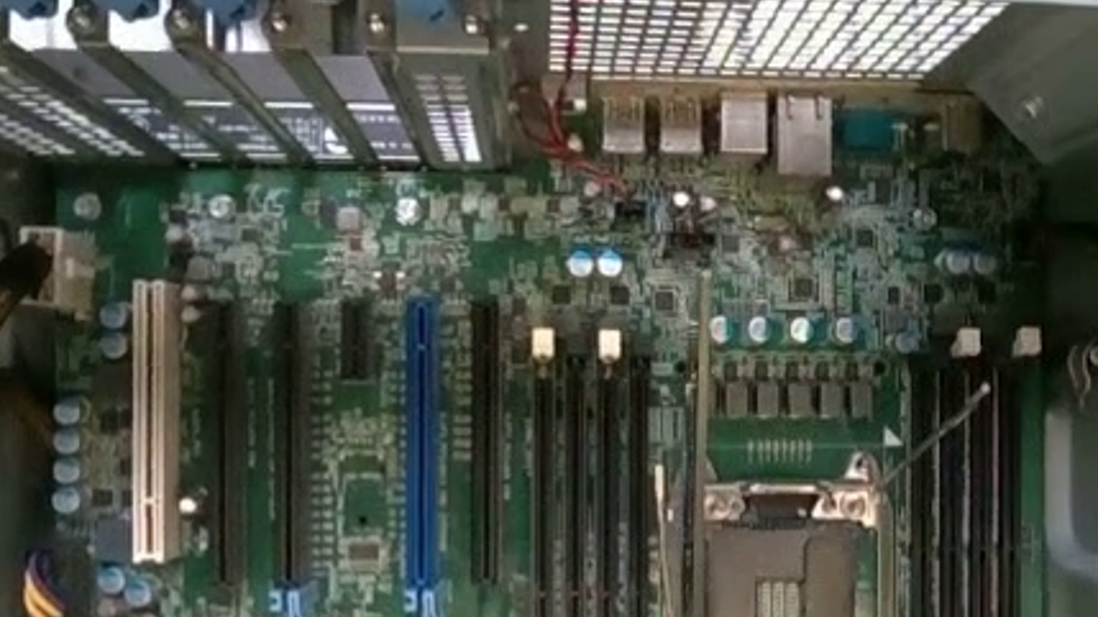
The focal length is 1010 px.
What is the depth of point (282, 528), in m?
0.314
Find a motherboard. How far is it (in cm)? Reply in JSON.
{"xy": [387, 477], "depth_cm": 32.4}
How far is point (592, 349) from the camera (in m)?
0.322
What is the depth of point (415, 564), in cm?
31.4
